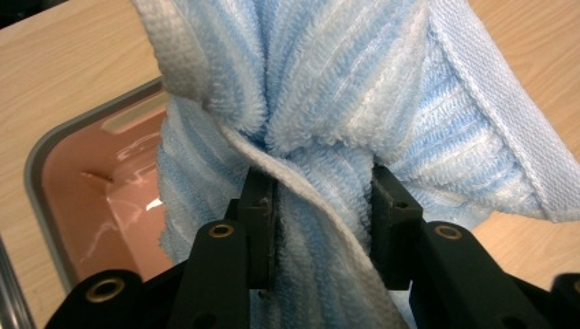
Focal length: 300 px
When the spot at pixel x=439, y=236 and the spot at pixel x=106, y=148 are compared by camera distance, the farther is the spot at pixel x=106, y=148.
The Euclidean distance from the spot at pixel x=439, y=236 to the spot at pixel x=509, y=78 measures 6.4 cm.
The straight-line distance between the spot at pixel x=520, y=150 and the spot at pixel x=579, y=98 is 37.0 cm.
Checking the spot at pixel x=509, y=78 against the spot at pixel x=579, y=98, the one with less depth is the spot at pixel x=509, y=78.
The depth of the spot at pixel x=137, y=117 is 25.4 cm.
